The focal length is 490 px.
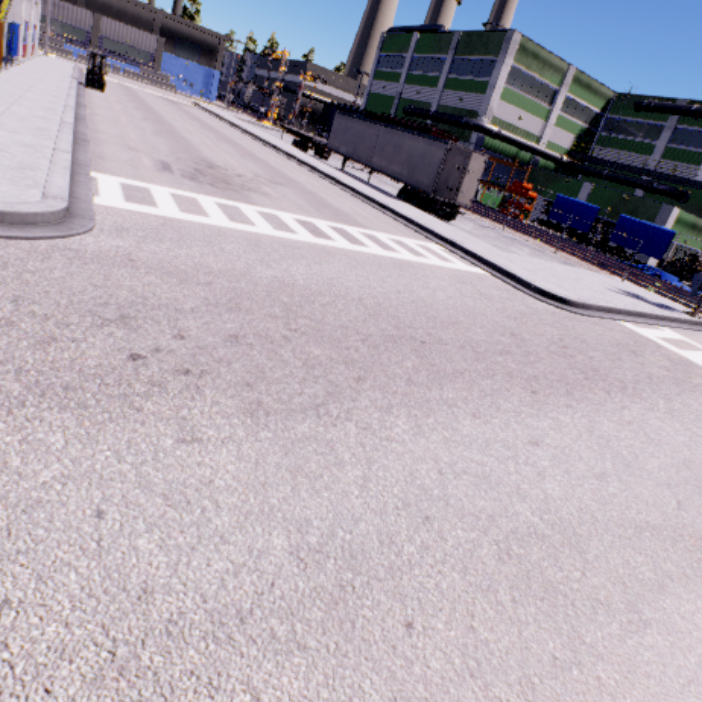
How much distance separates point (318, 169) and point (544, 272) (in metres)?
15.3

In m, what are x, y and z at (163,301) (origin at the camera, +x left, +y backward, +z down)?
(2.34, -6.40, -0.66)

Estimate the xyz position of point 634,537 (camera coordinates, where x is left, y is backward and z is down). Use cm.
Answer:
(-272, -457, 177)

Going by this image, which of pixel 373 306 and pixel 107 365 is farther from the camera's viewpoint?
pixel 373 306

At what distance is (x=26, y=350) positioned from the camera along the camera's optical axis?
4.71 m

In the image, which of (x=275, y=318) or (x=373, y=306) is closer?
(x=275, y=318)

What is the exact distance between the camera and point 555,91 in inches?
1740

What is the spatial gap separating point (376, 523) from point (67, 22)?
8671 cm

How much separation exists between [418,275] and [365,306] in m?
3.67

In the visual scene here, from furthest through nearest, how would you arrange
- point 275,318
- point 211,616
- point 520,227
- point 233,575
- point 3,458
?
point 520,227, point 275,318, point 3,458, point 233,575, point 211,616

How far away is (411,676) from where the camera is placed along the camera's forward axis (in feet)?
9.47

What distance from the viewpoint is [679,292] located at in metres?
23.9

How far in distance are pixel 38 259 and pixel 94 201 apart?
356cm

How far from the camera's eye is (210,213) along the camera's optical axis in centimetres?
1129

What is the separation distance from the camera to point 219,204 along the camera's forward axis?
12435 mm

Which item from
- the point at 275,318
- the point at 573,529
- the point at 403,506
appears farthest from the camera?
the point at 275,318

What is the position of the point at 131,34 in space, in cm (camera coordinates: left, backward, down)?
(3125, -6960, -4570)

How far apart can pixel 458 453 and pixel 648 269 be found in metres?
31.0

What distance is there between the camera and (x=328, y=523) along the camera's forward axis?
12.3 ft

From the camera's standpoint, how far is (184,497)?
3641 mm

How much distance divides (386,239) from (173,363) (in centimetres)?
1077

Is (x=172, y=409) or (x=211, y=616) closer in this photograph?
(x=211, y=616)

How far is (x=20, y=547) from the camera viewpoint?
303 cm
